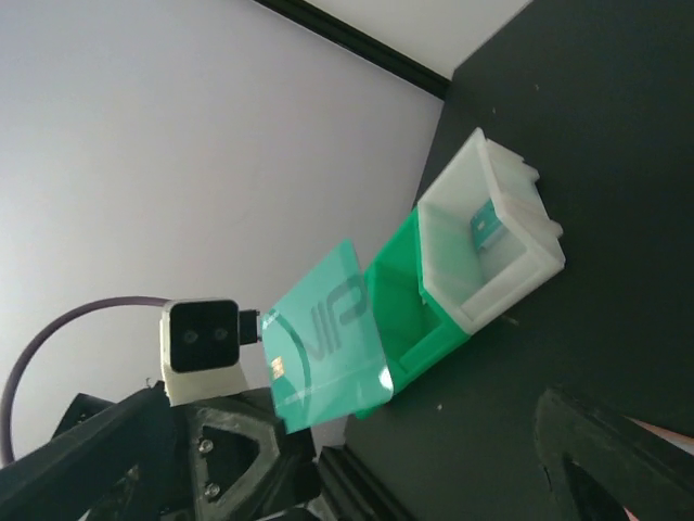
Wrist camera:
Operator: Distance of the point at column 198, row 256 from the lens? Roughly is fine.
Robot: 71 centimetres
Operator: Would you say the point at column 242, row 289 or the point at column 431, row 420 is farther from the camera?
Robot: the point at column 242, row 289
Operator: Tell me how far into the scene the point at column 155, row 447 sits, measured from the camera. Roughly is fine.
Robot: 9 centimetres
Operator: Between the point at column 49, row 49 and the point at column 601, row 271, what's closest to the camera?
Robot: the point at column 601, row 271
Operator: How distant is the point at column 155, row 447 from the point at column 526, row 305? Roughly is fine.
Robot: 39 centimetres
